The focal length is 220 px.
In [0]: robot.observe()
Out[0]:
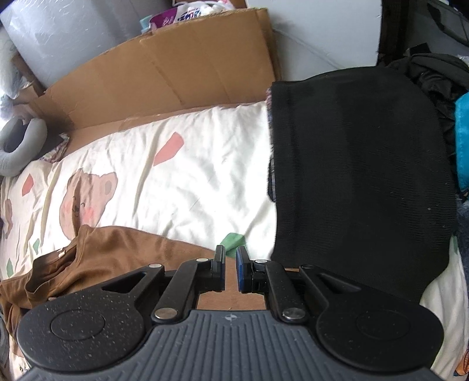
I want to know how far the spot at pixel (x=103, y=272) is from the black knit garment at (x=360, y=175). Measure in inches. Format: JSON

{"answer_in": 15.9}

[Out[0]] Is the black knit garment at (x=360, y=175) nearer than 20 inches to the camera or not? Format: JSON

{"answer": true}

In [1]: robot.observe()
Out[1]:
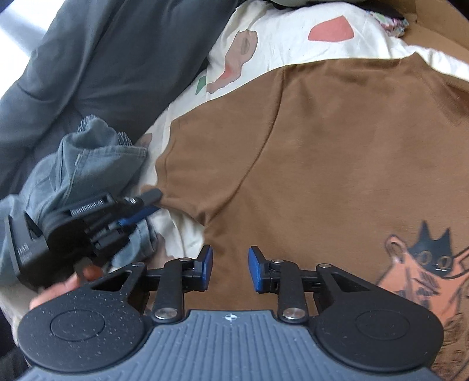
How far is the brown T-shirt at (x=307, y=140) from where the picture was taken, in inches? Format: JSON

{"answer_in": 8.3}

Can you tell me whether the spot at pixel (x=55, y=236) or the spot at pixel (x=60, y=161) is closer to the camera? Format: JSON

{"answer": "spot at pixel (x=55, y=236)"}

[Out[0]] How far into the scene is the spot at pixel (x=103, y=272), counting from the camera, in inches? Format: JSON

{"answer_in": 12.4}

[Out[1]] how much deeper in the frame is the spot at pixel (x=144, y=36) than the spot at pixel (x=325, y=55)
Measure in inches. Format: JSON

{"answer_in": 3.6}

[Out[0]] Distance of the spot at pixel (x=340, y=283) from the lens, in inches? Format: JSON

{"answer_in": 2.9}

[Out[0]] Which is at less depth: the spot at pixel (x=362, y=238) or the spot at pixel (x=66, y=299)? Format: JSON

{"answer": "spot at pixel (x=66, y=299)"}

